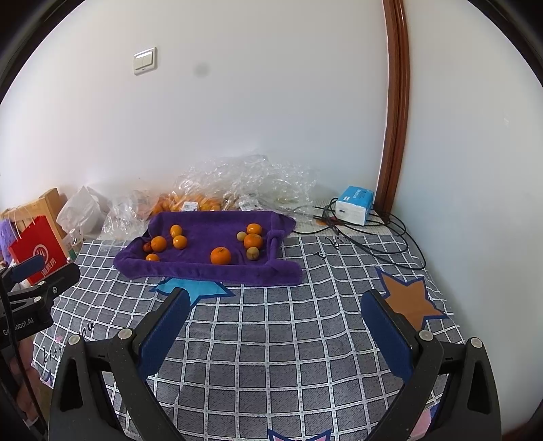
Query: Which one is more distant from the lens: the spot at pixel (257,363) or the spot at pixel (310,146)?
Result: The spot at pixel (310,146).
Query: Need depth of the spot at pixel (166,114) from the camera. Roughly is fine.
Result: 525mm.
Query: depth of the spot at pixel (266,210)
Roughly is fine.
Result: 575mm.
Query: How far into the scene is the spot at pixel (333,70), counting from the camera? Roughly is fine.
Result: 476mm.
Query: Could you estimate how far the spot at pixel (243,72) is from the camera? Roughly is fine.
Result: 478mm.
